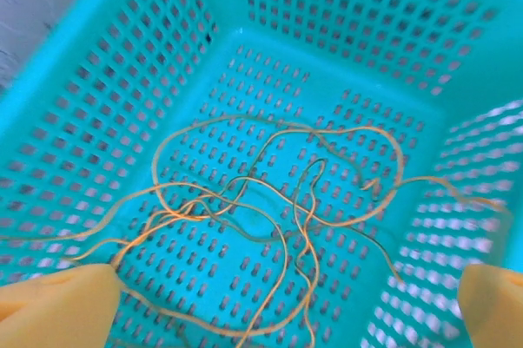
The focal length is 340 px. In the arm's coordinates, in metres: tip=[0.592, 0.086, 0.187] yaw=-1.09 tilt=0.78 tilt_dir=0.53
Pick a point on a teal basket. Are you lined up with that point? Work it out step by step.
Teal basket: pixel (208, 8)
Where the gripper would land if lowered vertically: (297, 276)
Error right in the picture: about -0.066 m
Error up in the picture: about 0.197 m
Picture right, in the arm's axes = (cos(yaw), sin(yaw)) = (cos(-1.09), sin(-1.09)) = (0.462, -0.887)
Picture up, in the arm's axes = (-sin(yaw), cos(yaw)) = (0.887, 0.462)
Move = error right * picture right + error up * picture up = -0.066 * (0.462, -0.887) + 0.197 * (0.887, 0.462) = (0.144, 0.150) m
New position = tip + move = (0.592, 0.086) + (0.144, 0.150) = (0.736, 0.236) m
Distance to move = sqrt(0.144^2 + 0.150^2) = 0.208 m
Lined up (within 0.02 m)? 0.208 >= 0.02, so no
